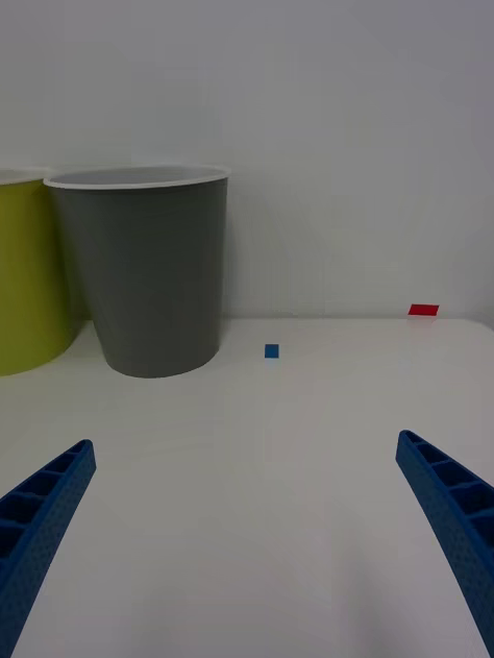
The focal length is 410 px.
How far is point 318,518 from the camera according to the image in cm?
32.1

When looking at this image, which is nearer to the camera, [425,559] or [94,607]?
[94,607]

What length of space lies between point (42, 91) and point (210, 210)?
11.82 inches

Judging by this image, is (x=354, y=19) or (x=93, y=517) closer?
(x=93, y=517)

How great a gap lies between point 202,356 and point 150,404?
0.319ft

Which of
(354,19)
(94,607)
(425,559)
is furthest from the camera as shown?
(354,19)

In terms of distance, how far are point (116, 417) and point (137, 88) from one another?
412mm

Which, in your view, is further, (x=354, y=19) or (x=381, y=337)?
(x=381, y=337)

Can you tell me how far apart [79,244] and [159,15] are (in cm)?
29.9

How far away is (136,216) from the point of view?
39.6cm

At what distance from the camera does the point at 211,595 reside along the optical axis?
268 mm

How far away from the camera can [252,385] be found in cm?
48.7

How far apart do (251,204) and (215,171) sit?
7.8cm

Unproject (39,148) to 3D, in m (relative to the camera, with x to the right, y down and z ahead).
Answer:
(-0.285, -0.247, 0.555)

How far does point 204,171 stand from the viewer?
54.1cm

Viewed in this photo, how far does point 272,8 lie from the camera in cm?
47.9

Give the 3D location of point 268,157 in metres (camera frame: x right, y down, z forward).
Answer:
(0.029, -0.232, 0.555)

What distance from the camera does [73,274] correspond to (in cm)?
55.6

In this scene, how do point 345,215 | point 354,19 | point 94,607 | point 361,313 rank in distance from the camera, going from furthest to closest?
point 361,313
point 345,215
point 354,19
point 94,607

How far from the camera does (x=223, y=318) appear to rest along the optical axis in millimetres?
650

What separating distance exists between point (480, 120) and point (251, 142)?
29.8cm

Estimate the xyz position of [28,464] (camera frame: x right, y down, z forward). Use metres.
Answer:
(-0.202, 0.125, 0.373)

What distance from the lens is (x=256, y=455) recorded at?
384 millimetres
